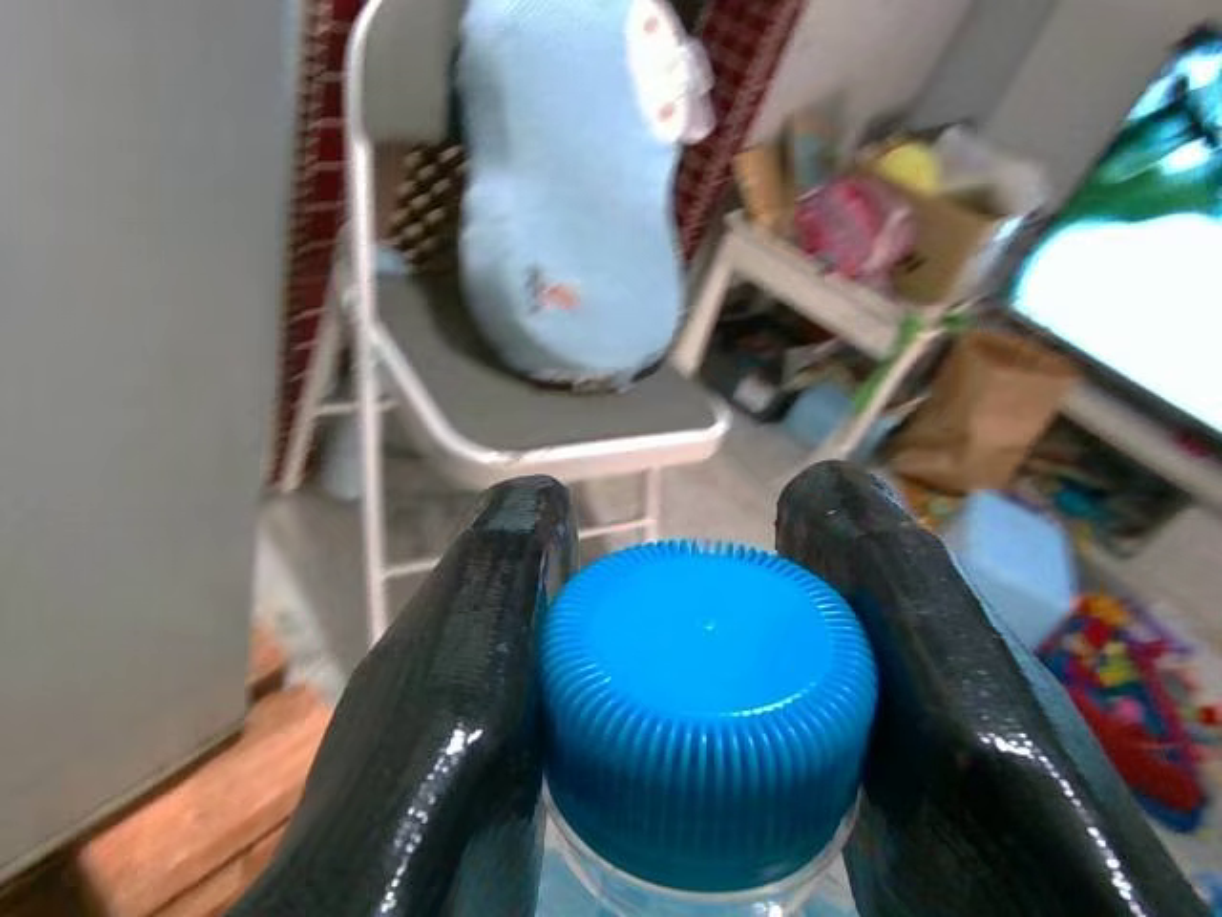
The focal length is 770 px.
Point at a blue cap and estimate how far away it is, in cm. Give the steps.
Pixel: (709, 705)
Edge pixels: (546, 726), (869, 736)
Size in pixels = sqrt((869 - 546)^2 + (736 - 726)^2) = 323 px
Real size: about 2.7 cm
Depth = focal length * real size / size in pixels = 770 * 2.7 / 323 = 6.4 cm
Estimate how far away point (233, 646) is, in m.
0.578
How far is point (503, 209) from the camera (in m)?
0.807
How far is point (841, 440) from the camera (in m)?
1.624
